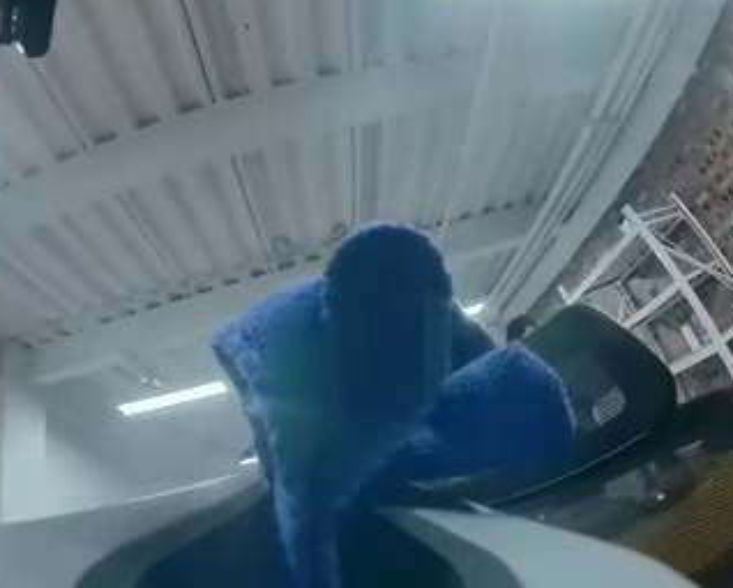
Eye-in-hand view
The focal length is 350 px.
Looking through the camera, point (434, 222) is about 125.5 in away.
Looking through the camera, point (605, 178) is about 103.6 in away.
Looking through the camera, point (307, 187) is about 91.9 in away.
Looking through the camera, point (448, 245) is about 123.2 in away.
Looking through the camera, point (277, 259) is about 112.5 in away.
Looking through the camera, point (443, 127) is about 90.7 in away.
